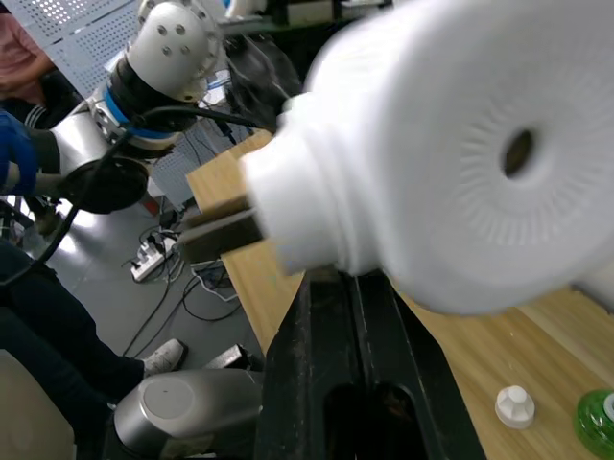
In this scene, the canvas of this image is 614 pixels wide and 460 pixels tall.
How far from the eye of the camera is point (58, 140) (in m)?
0.284

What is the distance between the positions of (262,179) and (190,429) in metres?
0.387

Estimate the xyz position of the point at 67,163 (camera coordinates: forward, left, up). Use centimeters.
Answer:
(28.3, 18.8, 5.3)

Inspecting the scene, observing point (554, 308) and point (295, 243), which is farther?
point (554, 308)

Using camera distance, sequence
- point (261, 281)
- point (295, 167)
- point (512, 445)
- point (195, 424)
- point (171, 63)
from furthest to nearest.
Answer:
1. point (261, 281)
2. point (195, 424)
3. point (512, 445)
4. point (171, 63)
5. point (295, 167)

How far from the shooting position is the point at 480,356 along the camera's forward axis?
1.174 ft

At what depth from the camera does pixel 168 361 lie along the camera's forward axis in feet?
3.241

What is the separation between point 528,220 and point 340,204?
0.035m

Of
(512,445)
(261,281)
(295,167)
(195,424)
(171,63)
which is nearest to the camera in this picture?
(295,167)

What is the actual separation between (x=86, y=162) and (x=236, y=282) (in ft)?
0.888

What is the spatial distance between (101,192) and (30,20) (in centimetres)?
105.6

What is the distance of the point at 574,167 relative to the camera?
67mm

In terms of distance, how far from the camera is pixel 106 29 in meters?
1.044

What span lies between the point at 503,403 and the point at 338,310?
1.079ft

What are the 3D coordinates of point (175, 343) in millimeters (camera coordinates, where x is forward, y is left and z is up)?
(1016, 372, -306)

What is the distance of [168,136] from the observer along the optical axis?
0.286 metres

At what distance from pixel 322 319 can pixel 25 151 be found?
30.4 centimetres

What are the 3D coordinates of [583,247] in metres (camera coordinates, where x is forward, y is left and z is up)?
(0.070, -0.051, -0.003)

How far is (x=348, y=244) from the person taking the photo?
65 mm

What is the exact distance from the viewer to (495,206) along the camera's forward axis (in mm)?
65

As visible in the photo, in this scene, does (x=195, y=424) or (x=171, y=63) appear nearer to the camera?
(x=171, y=63)

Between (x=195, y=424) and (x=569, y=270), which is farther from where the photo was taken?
(x=195, y=424)

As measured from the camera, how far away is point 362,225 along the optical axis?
6.3 cm
